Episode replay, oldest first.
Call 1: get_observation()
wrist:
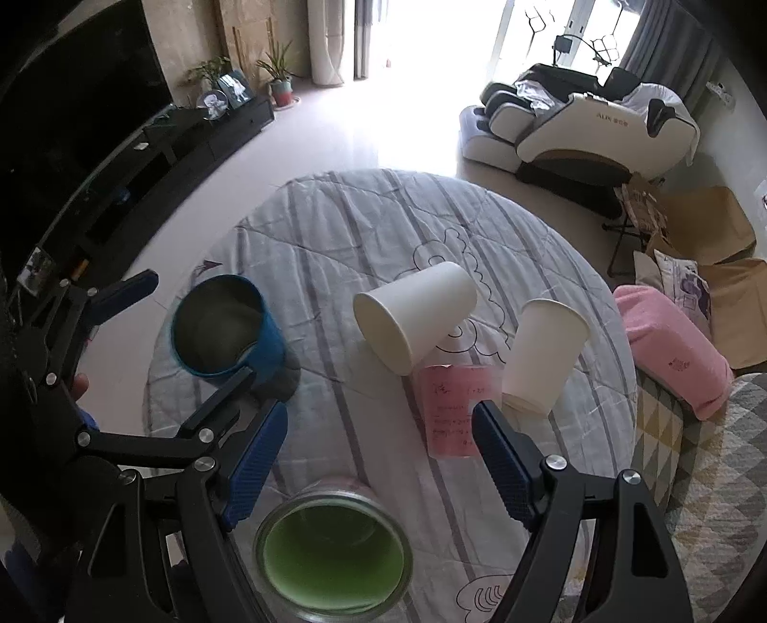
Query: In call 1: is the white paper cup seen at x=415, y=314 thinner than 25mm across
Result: no
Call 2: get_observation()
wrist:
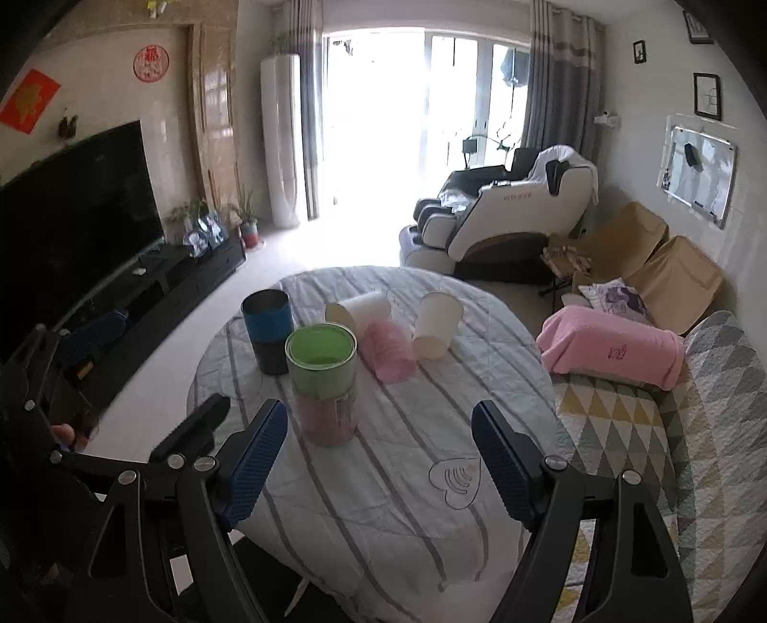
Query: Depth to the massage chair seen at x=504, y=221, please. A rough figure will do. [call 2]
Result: 1581mm
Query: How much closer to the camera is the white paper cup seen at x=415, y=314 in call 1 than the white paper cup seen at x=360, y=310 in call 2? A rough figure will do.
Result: 220mm
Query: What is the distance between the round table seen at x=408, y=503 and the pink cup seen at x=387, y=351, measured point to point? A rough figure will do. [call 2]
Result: 188mm
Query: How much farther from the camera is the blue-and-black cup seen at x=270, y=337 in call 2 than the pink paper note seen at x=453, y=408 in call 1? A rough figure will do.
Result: 163mm
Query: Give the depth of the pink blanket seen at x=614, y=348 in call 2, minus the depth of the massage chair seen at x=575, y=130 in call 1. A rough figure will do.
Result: -197mm
